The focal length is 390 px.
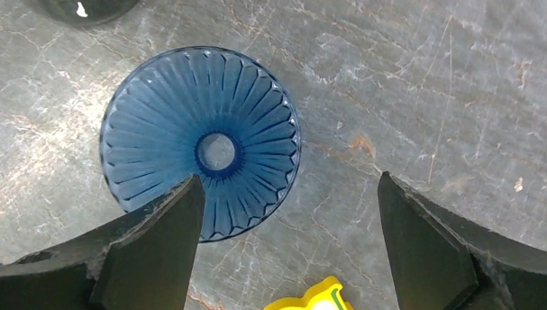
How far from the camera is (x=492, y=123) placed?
0.924ft

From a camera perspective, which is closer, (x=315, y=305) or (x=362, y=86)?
(x=315, y=305)

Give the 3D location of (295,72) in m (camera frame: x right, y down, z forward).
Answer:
(0.016, -0.058, 0.273)

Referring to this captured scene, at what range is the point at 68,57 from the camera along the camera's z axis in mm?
263

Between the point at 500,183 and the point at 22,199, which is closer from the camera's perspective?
the point at 22,199

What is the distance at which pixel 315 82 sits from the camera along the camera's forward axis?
273mm

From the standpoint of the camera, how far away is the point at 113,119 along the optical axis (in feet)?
0.619

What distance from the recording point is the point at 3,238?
25.8cm

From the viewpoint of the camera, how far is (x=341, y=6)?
0.276 meters

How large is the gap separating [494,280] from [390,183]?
0.234 ft

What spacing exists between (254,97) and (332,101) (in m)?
0.085

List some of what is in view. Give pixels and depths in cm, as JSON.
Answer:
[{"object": "blue dripper", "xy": [158, 139], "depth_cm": 21.0}]

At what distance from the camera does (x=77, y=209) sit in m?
0.261

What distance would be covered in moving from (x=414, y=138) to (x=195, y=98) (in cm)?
16.0

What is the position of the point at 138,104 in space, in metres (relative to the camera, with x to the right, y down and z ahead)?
(-0.066, -0.025, 0.195)

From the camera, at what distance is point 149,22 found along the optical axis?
0.876ft

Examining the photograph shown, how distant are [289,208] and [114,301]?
19.7cm
